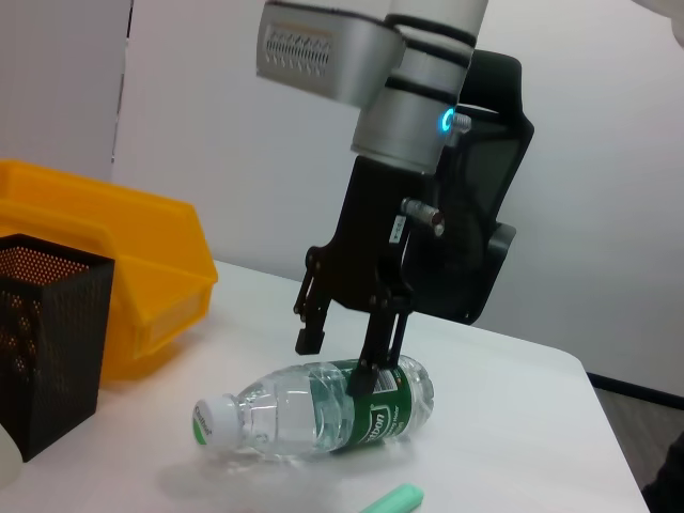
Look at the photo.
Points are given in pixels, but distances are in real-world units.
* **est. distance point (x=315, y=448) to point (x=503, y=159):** 69.2in
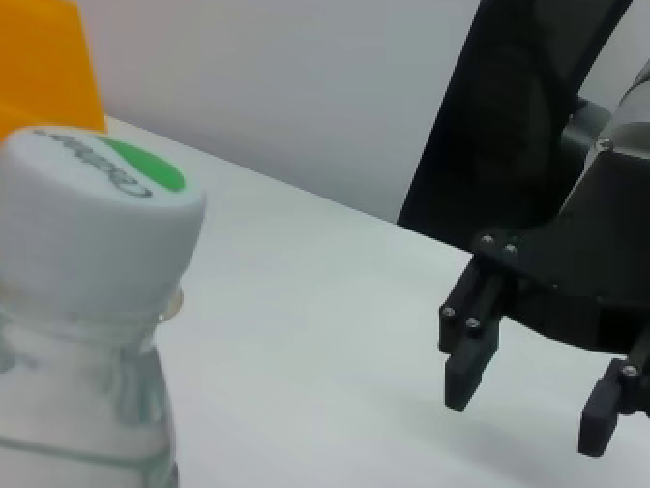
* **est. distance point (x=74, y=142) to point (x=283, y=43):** 26.6in
